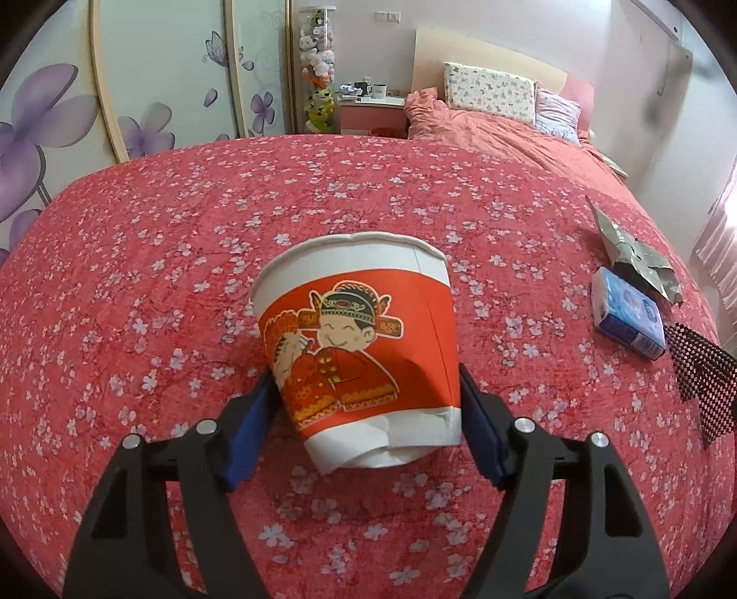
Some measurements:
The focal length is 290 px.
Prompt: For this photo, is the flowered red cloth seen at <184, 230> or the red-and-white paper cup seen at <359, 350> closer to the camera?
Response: The red-and-white paper cup is the nearer one.

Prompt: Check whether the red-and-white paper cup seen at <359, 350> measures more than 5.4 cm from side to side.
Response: Yes.

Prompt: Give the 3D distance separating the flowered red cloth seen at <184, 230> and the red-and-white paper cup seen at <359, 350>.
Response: Straight line: 187 mm.

